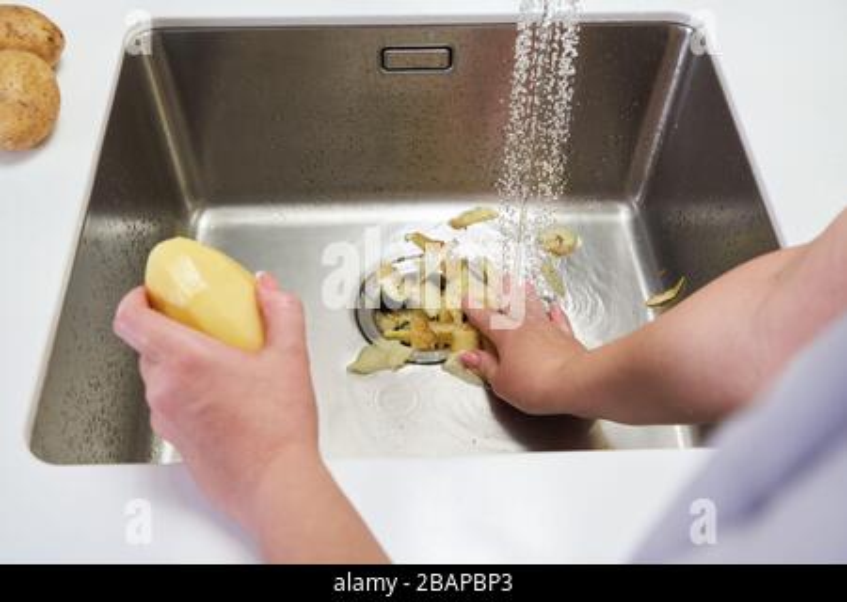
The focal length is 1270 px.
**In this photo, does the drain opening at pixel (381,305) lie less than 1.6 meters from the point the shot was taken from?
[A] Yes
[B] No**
[A]

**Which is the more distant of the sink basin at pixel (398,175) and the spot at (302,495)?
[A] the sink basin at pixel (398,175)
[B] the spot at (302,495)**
[A]

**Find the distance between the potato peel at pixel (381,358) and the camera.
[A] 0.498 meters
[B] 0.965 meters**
[B]

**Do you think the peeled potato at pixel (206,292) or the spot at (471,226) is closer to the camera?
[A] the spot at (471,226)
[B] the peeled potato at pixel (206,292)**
[B]

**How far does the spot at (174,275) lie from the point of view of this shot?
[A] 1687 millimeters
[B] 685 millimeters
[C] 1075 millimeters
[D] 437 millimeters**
[B]

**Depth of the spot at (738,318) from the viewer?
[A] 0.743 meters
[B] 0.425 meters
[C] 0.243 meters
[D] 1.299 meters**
[A]

